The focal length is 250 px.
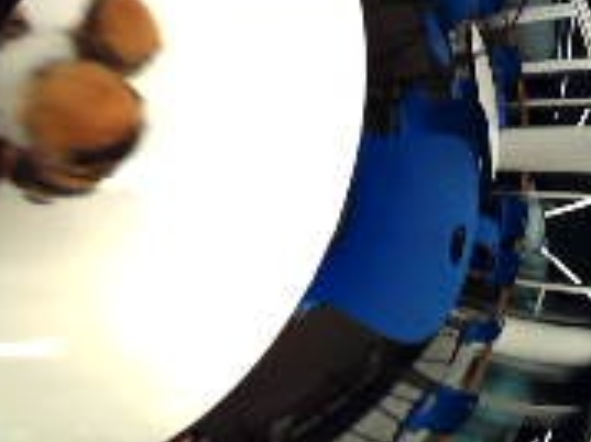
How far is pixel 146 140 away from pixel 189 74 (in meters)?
0.051

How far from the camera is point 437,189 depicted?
528mm

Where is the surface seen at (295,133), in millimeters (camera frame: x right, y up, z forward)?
(2, 72, 200)

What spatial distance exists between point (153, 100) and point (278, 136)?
99 mm

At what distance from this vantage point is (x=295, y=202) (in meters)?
0.216

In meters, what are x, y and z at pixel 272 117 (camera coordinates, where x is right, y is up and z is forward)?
(-0.015, 0.079, 0.180)

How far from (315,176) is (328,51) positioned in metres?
0.125

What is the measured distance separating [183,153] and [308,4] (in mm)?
188

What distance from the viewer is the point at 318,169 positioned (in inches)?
9.06

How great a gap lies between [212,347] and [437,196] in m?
0.528

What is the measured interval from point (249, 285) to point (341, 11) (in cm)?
29.6

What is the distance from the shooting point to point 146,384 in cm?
14.9

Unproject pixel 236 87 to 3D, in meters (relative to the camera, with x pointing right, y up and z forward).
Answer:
(-0.038, 0.092, 0.153)

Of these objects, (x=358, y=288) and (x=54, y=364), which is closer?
(x=54, y=364)

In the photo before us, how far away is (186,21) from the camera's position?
0.380ft

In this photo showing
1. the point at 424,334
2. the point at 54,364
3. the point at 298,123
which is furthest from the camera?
the point at 424,334

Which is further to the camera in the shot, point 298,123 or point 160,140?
point 298,123

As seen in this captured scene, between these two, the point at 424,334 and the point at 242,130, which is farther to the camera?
the point at 424,334

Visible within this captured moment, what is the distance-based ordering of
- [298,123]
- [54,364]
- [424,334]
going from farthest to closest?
[424,334], [298,123], [54,364]

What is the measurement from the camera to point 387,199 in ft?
1.813

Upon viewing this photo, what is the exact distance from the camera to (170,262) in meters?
0.146

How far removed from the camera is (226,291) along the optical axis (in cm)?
18.3

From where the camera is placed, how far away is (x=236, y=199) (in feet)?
0.563
